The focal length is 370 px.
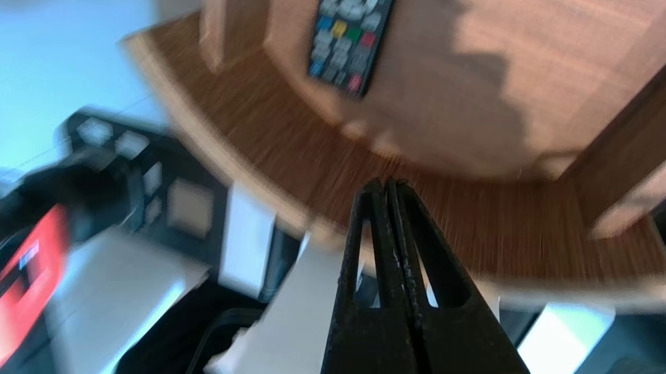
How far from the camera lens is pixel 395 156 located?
11.97 inches

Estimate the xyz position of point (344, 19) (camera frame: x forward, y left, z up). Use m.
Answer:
(0.240, -0.008, 0.111)

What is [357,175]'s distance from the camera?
0.278m

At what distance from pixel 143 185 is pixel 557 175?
40.3 centimetres

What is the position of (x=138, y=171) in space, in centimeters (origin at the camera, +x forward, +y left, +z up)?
(39.7, 21.2, 1.7)

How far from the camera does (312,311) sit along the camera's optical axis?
24.2cm

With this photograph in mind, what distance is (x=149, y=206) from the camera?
17.27 inches

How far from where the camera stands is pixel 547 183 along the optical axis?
0.259m

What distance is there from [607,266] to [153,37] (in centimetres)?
28.6

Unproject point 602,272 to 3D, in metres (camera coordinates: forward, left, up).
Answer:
(0.195, -0.146, -0.046)

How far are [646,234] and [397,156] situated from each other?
0.167 meters

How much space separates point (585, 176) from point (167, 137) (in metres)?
0.374

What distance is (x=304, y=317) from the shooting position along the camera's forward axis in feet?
0.781

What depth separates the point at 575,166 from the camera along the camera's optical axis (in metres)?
0.246

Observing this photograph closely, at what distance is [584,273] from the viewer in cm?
19.9

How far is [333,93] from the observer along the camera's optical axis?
29.4 centimetres
